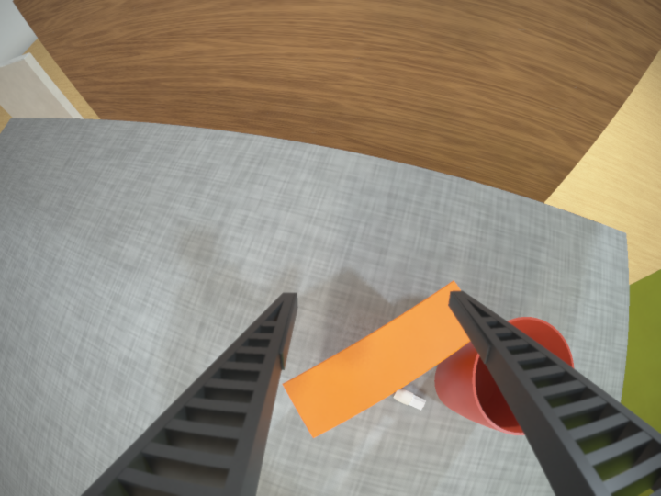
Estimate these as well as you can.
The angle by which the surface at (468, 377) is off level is 89°.
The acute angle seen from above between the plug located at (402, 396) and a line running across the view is 28°.
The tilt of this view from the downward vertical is 23°.
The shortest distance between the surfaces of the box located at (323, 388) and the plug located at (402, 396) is 0.013 metres.
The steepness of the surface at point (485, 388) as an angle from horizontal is 0°.
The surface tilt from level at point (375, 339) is 0°.
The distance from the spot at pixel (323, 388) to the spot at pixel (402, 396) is 0.168 metres.
